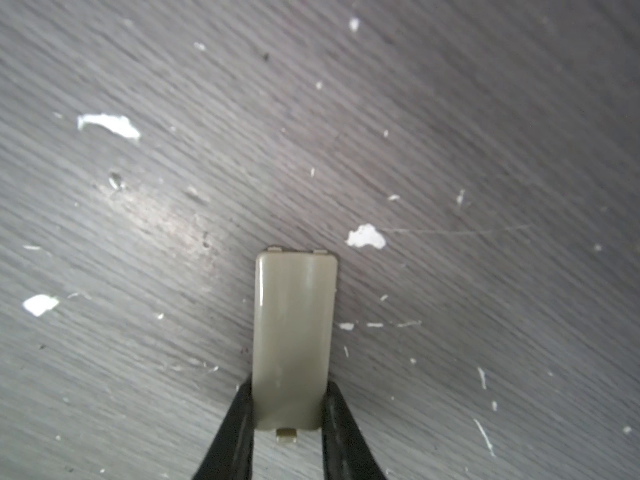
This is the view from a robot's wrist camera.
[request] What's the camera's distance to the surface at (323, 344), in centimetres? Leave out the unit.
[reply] 8.2
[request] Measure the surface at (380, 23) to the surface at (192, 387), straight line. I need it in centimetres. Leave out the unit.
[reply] 11.7
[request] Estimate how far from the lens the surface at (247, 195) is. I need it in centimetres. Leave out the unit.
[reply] 7.4
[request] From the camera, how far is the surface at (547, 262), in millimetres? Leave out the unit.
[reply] 90
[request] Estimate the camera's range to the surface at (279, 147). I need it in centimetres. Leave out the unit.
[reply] 7.1
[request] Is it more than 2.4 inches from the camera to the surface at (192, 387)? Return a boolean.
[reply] true
